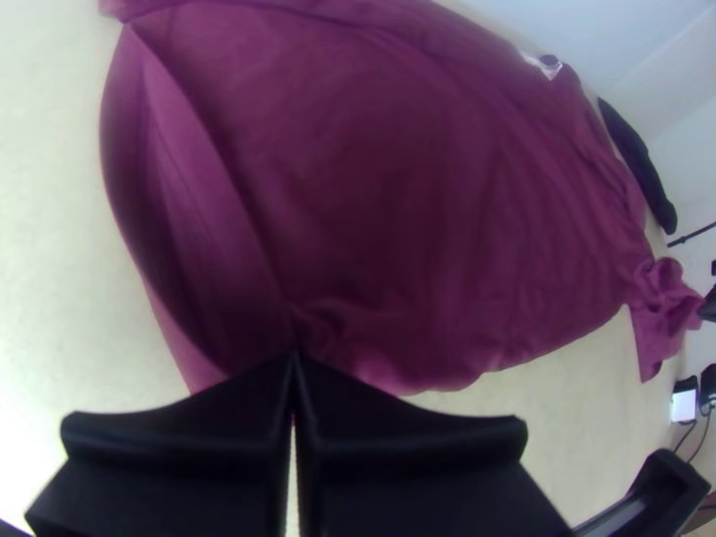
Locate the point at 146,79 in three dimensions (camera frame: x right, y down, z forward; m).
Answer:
(-0.087, -0.085, 0.112)

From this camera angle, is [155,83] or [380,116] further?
[380,116]

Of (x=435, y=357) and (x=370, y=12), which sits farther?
(x=370, y=12)

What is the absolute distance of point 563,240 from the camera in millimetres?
219

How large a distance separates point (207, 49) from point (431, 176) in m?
0.131

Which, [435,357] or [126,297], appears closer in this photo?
[126,297]

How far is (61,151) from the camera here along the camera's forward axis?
90mm

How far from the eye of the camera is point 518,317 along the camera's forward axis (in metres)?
0.174

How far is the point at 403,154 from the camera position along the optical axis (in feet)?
0.548

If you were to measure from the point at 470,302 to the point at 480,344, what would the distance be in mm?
21

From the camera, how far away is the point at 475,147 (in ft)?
0.646

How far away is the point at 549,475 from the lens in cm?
16.6

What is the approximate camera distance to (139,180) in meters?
0.102

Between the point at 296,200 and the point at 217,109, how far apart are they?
0.181 ft

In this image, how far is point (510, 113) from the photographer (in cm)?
23.3

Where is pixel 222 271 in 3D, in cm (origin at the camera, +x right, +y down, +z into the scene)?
(-4.6, 0.1, 11.0)

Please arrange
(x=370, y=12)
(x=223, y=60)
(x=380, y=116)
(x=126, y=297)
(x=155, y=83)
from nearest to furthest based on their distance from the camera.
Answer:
(x=126, y=297)
(x=155, y=83)
(x=223, y=60)
(x=380, y=116)
(x=370, y=12)

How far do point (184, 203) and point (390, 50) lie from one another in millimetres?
166

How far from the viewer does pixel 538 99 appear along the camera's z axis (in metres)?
0.270

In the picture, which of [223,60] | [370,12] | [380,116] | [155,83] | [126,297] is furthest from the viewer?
[370,12]

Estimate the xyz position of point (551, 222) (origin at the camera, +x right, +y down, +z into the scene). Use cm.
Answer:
(14.0, -3.3, 21.7)

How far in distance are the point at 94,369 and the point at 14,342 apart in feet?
0.109

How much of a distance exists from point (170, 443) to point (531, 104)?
1.110ft
